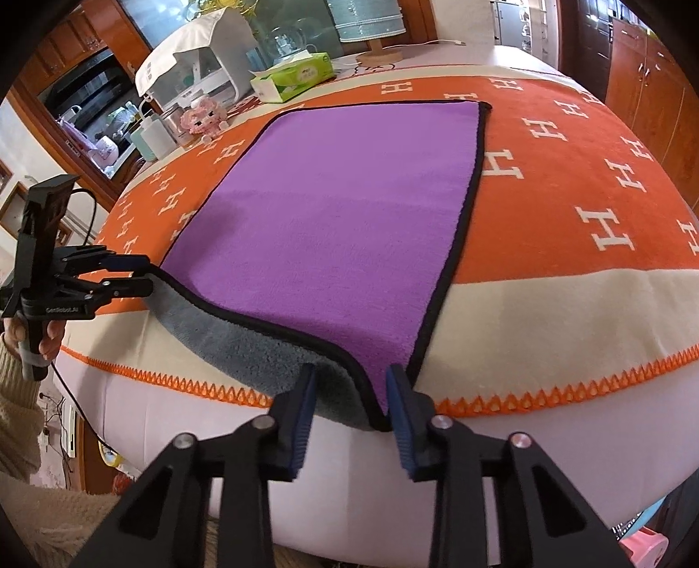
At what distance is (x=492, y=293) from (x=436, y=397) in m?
0.07

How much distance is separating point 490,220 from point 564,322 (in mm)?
87

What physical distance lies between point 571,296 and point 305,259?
187 mm

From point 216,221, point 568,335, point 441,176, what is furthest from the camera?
point 216,221

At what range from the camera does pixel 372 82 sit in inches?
13.91

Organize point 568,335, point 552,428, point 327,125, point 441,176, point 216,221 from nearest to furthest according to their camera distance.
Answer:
1. point 552,428
2. point 568,335
3. point 441,176
4. point 216,221
5. point 327,125

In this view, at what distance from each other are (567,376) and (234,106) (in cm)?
77.1

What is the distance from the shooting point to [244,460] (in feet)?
0.19

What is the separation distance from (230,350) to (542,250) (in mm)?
219

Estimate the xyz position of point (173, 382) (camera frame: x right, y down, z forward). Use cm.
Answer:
(-15.1, 8.1, 18.3)

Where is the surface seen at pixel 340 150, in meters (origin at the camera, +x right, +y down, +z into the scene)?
(-0.009, -0.138, 0.253)

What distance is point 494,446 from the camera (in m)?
0.07

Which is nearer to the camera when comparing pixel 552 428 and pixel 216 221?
pixel 552 428

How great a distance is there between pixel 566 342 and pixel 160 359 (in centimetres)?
31.7

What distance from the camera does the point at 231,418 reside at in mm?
156

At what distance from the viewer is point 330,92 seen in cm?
37.1

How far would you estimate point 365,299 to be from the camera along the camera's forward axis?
0.546 ft

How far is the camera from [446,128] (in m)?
0.23

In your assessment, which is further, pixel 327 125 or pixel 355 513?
pixel 327 125

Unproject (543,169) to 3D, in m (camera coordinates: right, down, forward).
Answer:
(0.173, -0.106, 0.181)

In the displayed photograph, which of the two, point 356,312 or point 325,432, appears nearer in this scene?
point 325,432

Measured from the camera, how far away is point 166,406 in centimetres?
17.5

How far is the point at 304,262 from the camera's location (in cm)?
19.4
